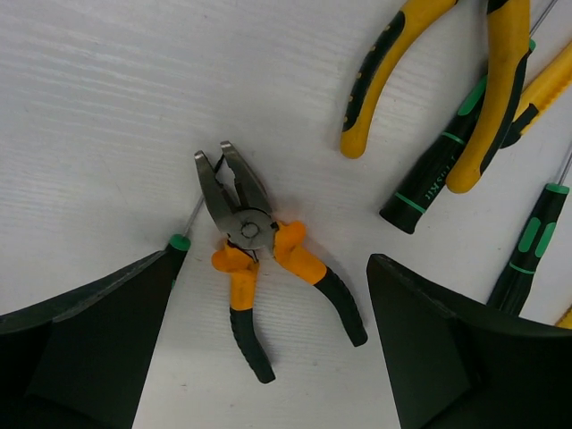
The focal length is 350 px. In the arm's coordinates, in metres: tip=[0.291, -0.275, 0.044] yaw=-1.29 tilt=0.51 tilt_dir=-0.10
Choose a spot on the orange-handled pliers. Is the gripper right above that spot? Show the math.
Orange-handled pliers: at (248, 225)
Going straight down, the gripper lands at: (264, 244)
Offset right in the picture: about -0.006 m
Offset up in the picture: about 0.010 m
Picture right, in the arm's axes = (cos(yaw), sin(yaw)) = (cos(-1.29), sin(-1.29)) = (0.277, -0.961)
Picture up, in the arm's axes = (-sin(yaw), cos(yaw)) = (0.961, 0.277)
Move = offset right * picture right + offset up * picture up = -0.006 * (0.277, -0.961) + 0.010 * (0.961, 0.277) = (0.008, 0.009) m
Target = tip + move = (0.291, -0.275) + (0.008, 0.009) = (0.299, -0.266) m
Distance to move = sqrt(0.008^2 + 0.009^2) = 0.012 m
Lined up (within 0.02 m)? 0.012 < 0.02, so yes
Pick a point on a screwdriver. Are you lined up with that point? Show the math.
Screwdriver: at (511, 290)
Going straight down, the gripper lands at: (264, 244)
Offset right in the picture: about 0.144 m
Offset up in the picture: about -0.043 m
Picture right, in the arm's axes = (cos(yaw), sin(yaw)) = (cos(-1.29), sin(-1.29)) = (0.277, -0.961)
Picture up, in the arm's axes = (-sin(yaw), cos(yaw)) = (0.961, 0.277)
Move = offset right * picture right + offset up * picture up = 0.144 * (0.277, -0.961) + (-0.043) * (0.961, 0.277) = (-0.001, -0.150) m
Target = tip + move = (0.291, -0.275) + (-0.001, -0.150) = (0.290, -0.425) m
Distance to move = sqrt((-0.001)^2 + (-0.150)^2) = 0.150 m
Lined up (within 0.02 m)? 0.150 >= 0.02, so no
